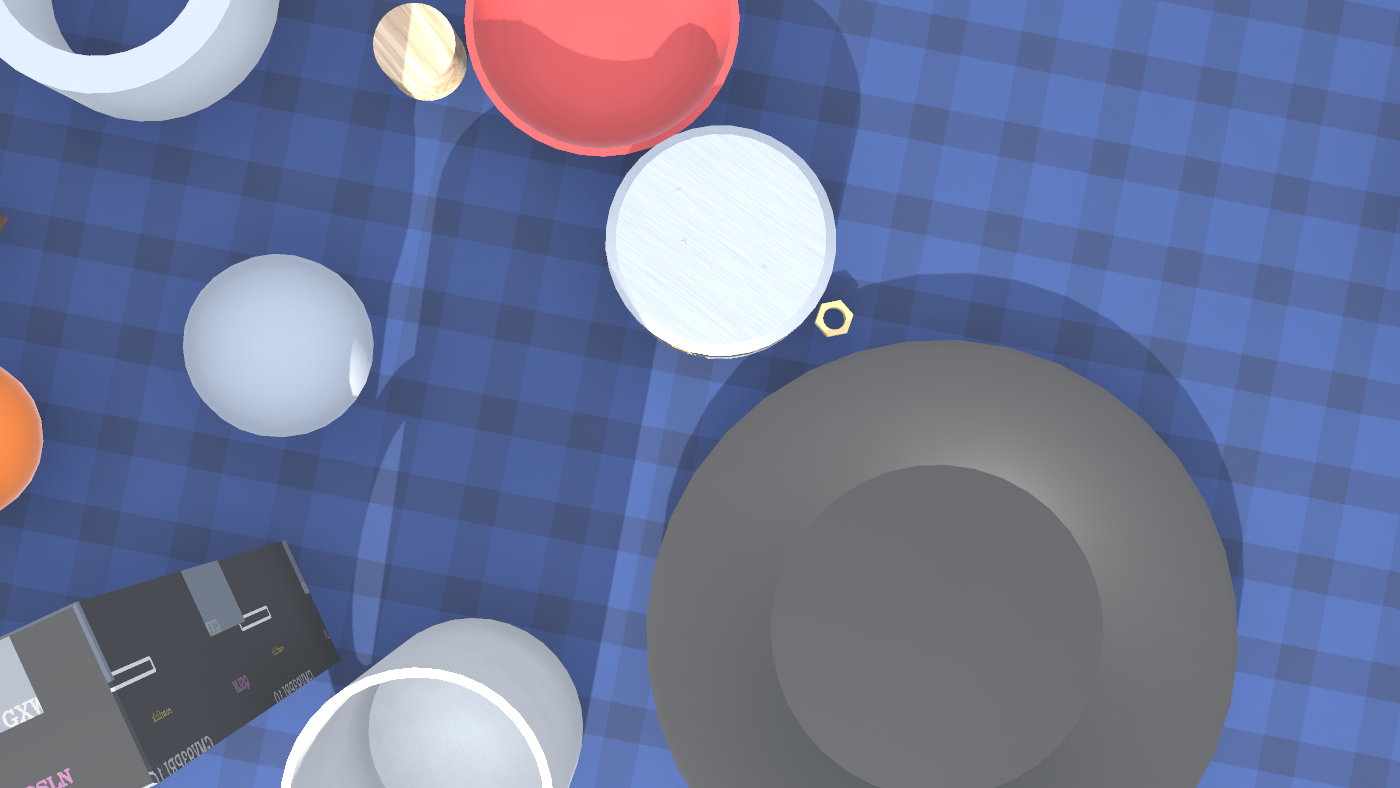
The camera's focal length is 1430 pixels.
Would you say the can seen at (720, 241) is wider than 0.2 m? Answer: no
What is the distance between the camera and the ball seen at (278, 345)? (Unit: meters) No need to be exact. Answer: 0.49 m
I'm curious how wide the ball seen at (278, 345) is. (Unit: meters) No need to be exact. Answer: 0.06 m
